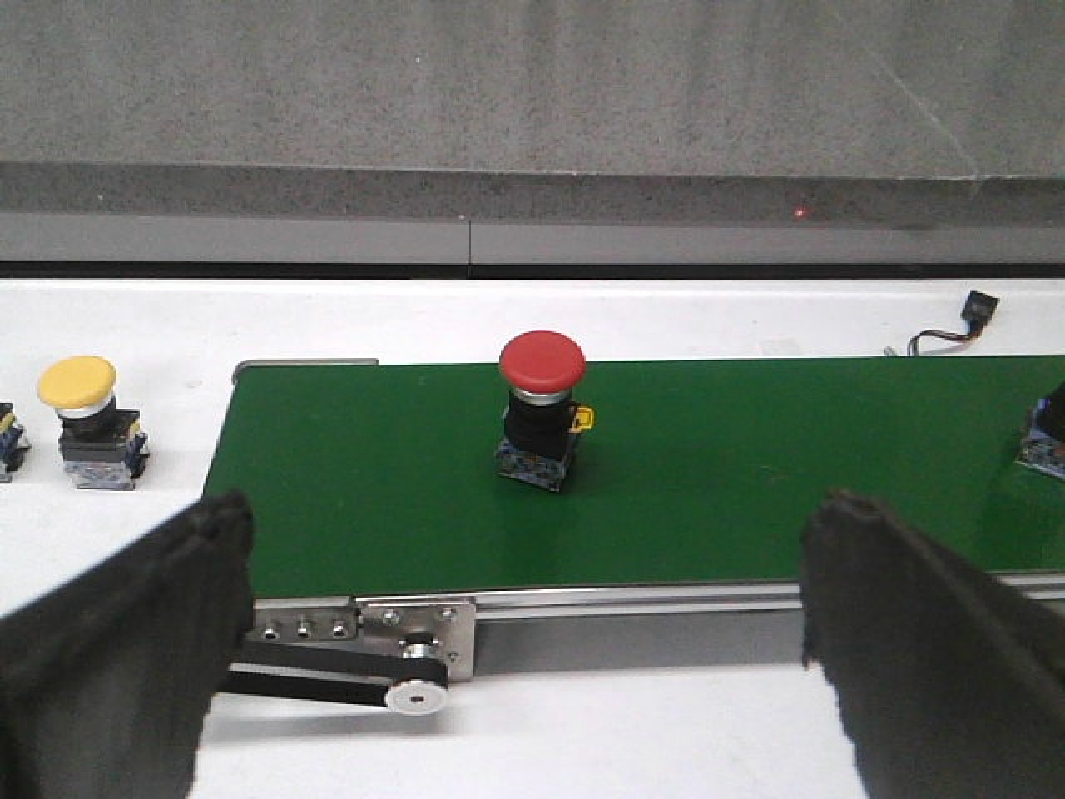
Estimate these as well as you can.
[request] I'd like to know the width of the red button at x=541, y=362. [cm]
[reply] 3.8 cm
